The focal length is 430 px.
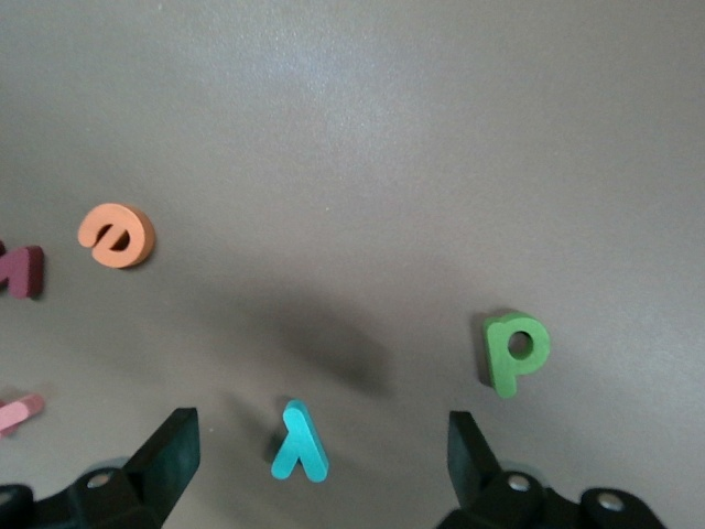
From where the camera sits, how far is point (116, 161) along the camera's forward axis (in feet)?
0.56

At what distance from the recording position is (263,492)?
189mm

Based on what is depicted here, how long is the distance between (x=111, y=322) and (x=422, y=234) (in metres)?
0.14

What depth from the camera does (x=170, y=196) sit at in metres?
0.17

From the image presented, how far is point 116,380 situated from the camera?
0.18 meters

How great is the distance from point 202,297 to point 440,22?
0.475 ft

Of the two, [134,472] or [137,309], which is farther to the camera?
[137,309]

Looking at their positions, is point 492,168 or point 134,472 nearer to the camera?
point 134,472

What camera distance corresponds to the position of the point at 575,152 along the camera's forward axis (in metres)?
0.17

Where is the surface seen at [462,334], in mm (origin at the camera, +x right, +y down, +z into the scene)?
(45, 29, 178)

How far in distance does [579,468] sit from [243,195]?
7.33 inches

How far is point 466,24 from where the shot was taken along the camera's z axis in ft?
0.53

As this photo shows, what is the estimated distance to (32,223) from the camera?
0.18 metres

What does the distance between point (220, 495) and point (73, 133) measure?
16.7 cm

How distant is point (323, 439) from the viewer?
0.19 meters

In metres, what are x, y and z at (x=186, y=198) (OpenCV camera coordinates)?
(-0.069, -0.027, 0.174)
